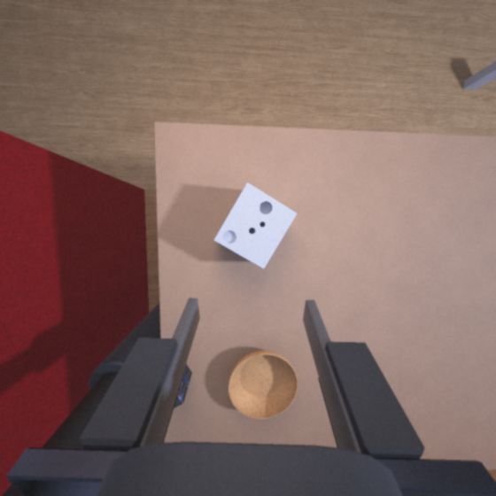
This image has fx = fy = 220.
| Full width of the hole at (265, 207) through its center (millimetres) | 20 mm |
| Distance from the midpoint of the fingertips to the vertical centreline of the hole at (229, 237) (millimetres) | 31 mm |
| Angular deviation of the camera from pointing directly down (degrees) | 7 deg |
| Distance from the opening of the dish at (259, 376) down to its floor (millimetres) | 29 mm |
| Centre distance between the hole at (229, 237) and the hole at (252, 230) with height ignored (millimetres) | 36 mm |
